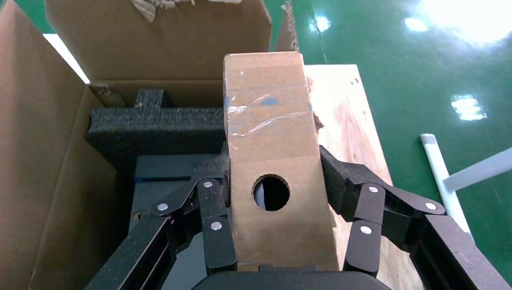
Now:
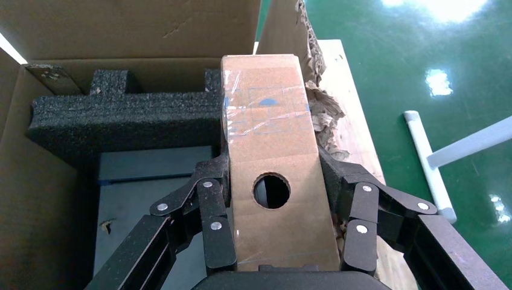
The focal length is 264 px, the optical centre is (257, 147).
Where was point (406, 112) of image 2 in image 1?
[422, 135]
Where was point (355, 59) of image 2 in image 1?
[371, 83]
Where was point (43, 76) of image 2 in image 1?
[100, 93]
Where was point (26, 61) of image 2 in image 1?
[89, 81]
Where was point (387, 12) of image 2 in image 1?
[405, 39]
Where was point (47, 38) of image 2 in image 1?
[107, 65]
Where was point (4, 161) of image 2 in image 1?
[70, 155]
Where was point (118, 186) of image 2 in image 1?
[149, 184]
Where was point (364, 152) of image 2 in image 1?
[377, 172]
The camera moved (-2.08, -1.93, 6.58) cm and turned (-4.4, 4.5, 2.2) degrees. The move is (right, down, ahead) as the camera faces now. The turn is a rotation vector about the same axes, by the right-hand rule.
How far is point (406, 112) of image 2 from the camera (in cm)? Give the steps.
Match in image 1: (422, 135)
Lens distortion: small
Without the rotation = (422, 135) rotated by (4.4, -4.5, -2.2) degrees = (395, 110)
Shift in x = 395 - 406 = -11 px
Pixels from centre = 395 - 257 = 138 px
Depth = (focal length · move right - pixels from centre · move ahead) / shift = (264 · (-2.08) - 138 · 6.58) / (-11) = (-549.12 - 908.04) / (-11) = -1457.16 / (-11) = 132.5 cm
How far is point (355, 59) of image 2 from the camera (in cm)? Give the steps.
Match in image 1: (371, 83)
Lens distortion: small
Without the rotation = (371, 83) rotated by (4.4, -4.5, -2.2) degrees = (346, 59)
Shift in x = 346 - 355 = -9 px, too small to triangulate
Depth ≈ 138.6 cm
